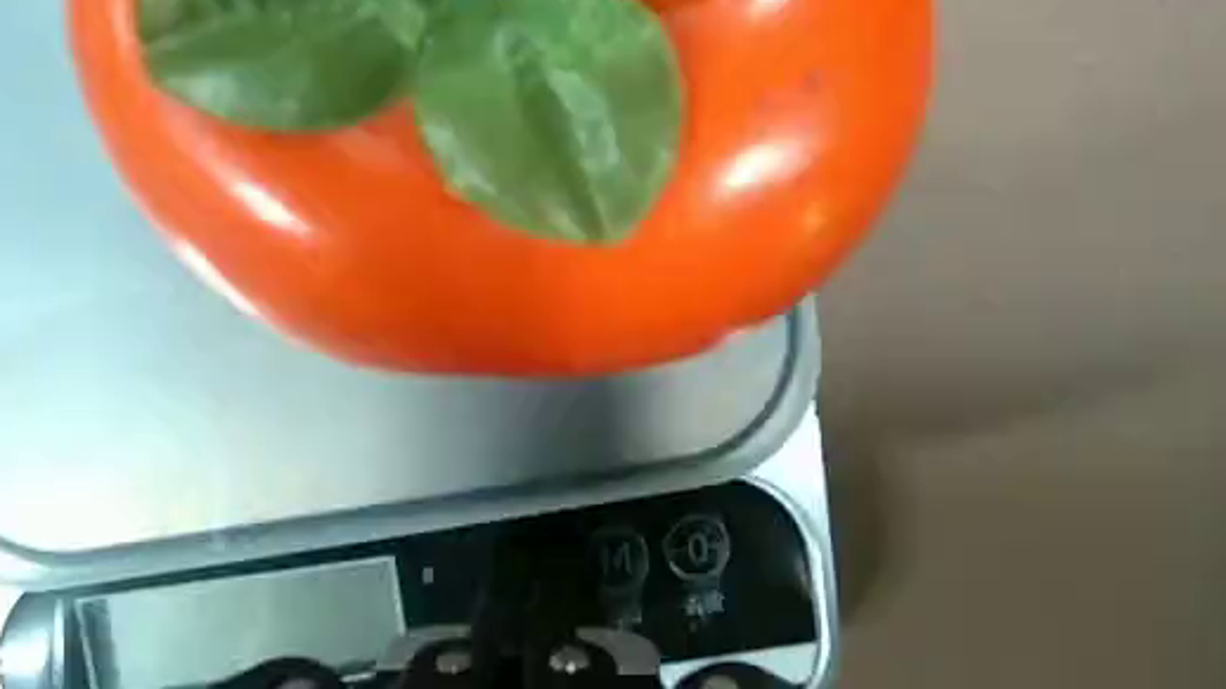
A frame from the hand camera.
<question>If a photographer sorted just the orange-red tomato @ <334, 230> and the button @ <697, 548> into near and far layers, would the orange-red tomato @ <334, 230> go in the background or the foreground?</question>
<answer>the foreground</answer>
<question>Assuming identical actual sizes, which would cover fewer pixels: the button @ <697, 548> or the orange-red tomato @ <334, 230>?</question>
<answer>the button</answer>
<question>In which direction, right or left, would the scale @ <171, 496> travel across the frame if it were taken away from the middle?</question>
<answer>left</answer>
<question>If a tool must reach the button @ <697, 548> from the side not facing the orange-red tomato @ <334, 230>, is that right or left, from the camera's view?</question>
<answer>right</answer>
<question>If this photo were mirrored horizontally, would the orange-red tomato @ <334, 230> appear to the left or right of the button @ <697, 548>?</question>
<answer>right</answer>
